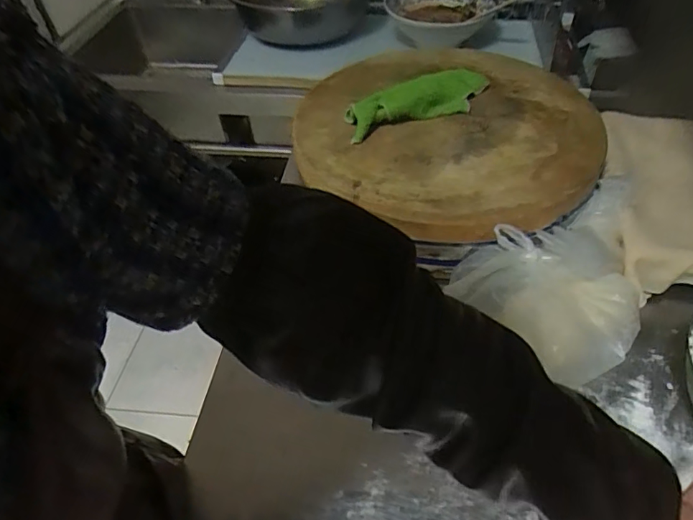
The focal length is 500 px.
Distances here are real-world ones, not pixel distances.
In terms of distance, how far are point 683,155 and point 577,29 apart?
65.1 cm

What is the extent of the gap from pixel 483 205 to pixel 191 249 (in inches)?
17.89

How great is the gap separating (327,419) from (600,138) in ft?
1.670

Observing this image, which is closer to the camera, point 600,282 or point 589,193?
point 600,282

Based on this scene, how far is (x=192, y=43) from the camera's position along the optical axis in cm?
139.9

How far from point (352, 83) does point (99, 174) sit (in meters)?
0.655

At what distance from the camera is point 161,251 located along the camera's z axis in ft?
0.751

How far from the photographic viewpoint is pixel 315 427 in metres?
0.554

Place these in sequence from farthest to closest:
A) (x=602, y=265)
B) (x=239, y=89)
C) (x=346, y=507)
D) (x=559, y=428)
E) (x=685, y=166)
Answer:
1. (x=239, y=89)
2. (x=685, y=166)
3. (x=602, y=265)
4. (x=346, y=507)
5. (x=559, y=428)

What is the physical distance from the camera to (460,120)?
0.718 meters

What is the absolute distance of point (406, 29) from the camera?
105.3 centimetres

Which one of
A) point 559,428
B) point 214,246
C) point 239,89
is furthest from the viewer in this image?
point 239,89

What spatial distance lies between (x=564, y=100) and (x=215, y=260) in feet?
2.163

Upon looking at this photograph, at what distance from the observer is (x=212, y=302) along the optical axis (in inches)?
9.86

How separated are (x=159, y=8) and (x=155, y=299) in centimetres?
146.0

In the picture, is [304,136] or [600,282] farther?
[304,136]

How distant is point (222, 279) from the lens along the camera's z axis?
0.246m

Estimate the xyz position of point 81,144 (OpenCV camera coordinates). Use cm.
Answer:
(-10.2, -4.5, 19.6)

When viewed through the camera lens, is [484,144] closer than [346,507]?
No

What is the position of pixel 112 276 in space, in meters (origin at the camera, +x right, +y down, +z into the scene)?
(-0.108, 0.008, 0.235)

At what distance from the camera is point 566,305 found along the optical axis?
0.556 meters

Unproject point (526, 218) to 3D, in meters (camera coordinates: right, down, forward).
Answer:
(0.219, -0.050, 0.592)

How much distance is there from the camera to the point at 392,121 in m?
0.729
